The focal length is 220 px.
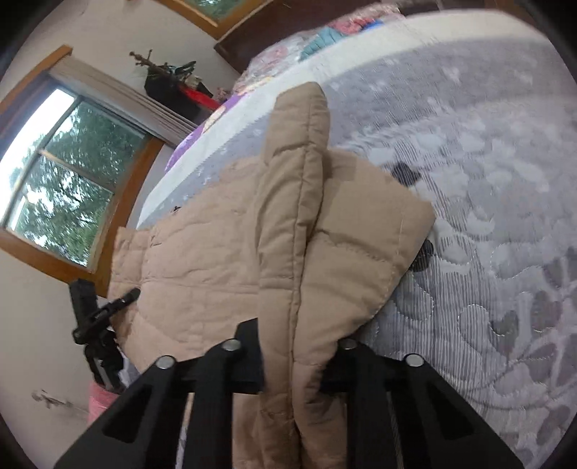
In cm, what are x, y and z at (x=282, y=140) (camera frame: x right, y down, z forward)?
(-0.3, -5.5, 10.8)

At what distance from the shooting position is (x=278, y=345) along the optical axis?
8.2cm

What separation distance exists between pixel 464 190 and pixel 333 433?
0.152 meters

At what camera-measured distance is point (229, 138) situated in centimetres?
38.1

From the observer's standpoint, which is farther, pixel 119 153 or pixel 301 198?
pixel 119 153

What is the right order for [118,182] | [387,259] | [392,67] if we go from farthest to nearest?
1. [118,182]
2. [392,67]
3. [387,259]

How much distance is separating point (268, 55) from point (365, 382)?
2.306 m

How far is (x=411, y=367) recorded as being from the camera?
62 millimetres

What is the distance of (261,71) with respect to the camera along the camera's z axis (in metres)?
1.483

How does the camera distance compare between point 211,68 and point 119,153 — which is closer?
point 119,153

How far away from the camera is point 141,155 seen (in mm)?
1498

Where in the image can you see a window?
(61, 187)

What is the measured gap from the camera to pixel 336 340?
3.21 inches

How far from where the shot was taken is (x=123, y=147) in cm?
142.8

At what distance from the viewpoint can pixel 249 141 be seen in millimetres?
307

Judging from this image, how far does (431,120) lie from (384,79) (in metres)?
0.095

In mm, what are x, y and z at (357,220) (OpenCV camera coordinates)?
(32, -11, 99)

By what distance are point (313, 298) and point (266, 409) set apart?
0.055 meters
